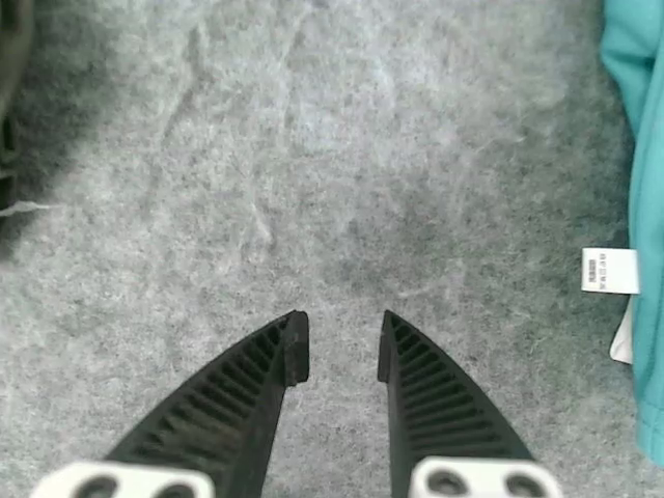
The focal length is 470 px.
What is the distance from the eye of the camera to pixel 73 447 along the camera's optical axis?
0.160m

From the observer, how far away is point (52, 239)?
0.474 feet

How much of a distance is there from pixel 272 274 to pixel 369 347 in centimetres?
4.0

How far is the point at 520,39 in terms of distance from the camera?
0.137 m

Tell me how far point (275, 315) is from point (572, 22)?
0.408 ft

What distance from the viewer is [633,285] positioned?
13.6 cm

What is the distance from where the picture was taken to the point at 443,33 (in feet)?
0.444

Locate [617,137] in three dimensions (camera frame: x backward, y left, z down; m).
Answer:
(-0.144, -0.088, -0.033)

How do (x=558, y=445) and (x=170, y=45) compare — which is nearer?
(x=170, y=45)

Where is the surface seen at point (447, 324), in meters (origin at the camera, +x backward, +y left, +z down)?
(-0.155, -0.040, 0.026)

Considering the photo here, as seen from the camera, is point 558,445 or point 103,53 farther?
point 558,445

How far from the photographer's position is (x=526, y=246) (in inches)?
5.91

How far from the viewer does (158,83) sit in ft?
0.445

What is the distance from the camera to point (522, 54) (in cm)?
13.7

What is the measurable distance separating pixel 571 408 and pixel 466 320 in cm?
5.0

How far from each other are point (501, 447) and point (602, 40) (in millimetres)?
118
